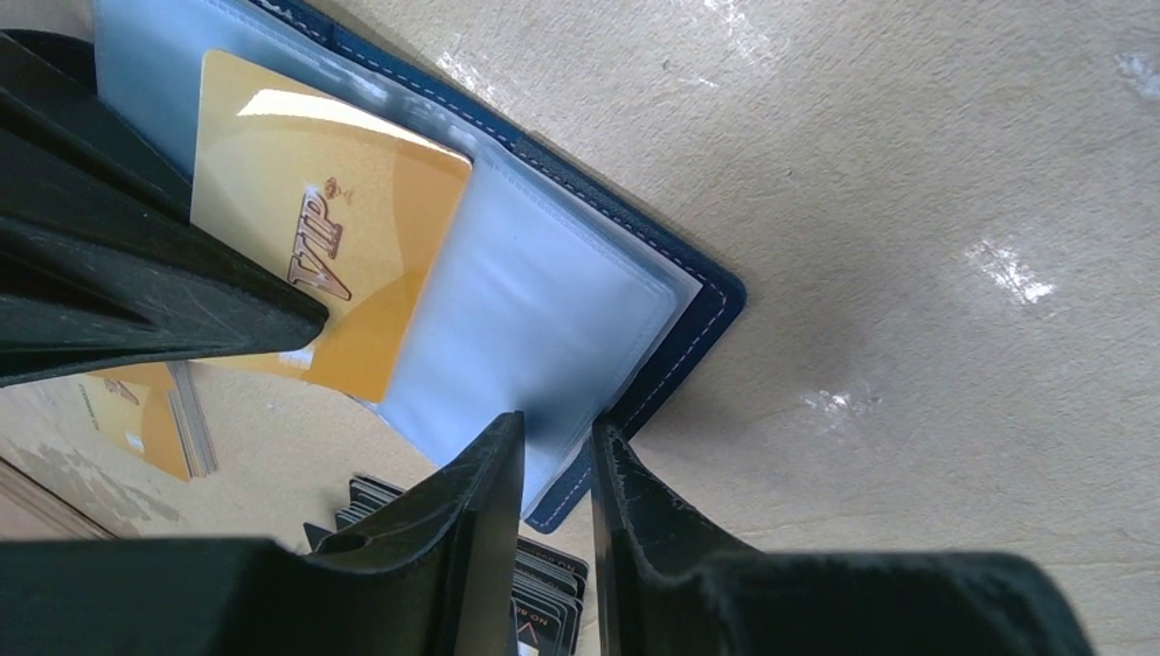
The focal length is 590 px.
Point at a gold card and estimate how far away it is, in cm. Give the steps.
Position in the image: (327, 190)
Edge pixels: (193, 198), (421, 286)
Size in the image = √((421 - 193)² + (286 - 198)²) = 244 px
Actual size ≈ 5.4 cm
Distance = focal length · actual size / size in the image = 590 · 5.4 / 244 = 13.1 cm
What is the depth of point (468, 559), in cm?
7.0
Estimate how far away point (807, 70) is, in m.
0.10
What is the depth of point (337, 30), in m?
0.12
